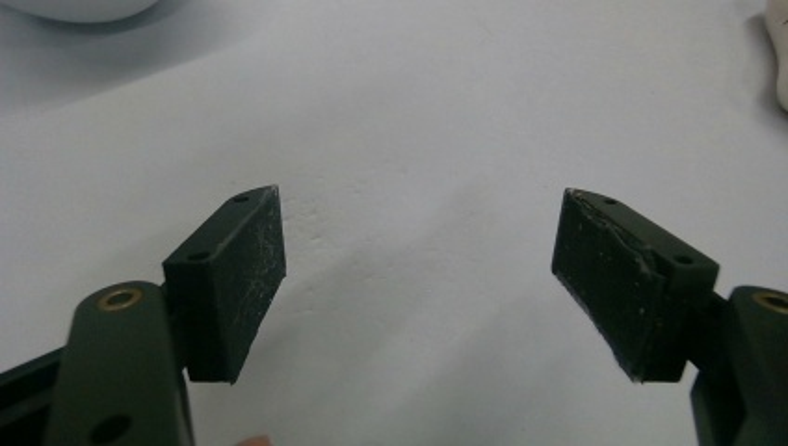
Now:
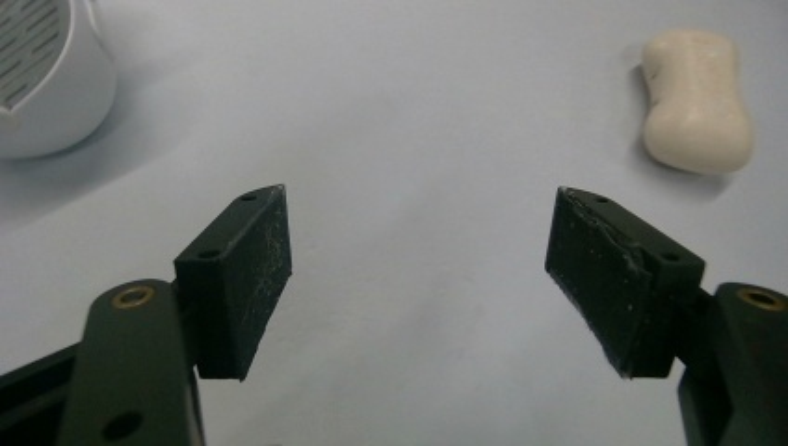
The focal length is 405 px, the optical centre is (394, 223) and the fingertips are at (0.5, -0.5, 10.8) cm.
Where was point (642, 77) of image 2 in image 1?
[763, 26]
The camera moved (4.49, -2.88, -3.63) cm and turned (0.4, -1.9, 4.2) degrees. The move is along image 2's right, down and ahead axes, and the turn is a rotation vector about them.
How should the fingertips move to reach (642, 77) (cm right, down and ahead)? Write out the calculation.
Same point in image 1: (763, 26)
Lens distortion: small
Corrected for the turn = (763, 26) rotated by (-0.4, 1.9, -4.2) degrees = (771, -4)
Shift in x = 771 - 642 = 129 px
Pixels from centre = 771 - 394 = 377 px
Depth = (focal length * move right - pixels from centre * move ahead) / shift = (405 * 4.49 - 377 * (-3.63)) / 129 = (1818.45 - (-1368.51)) / 129 = 3186.96 / 129 = 24.7 cm
Right of the camera: about 15.3 cm
Down from the camera: about -9.0 cm
From the fingertips = (right, down, depth) - fingertips = (15.3, -9.0, 24.7) - (0.5, -0.5, 10.8) = (14.8, -8.5, 13.9) cm
Between the fingers? no
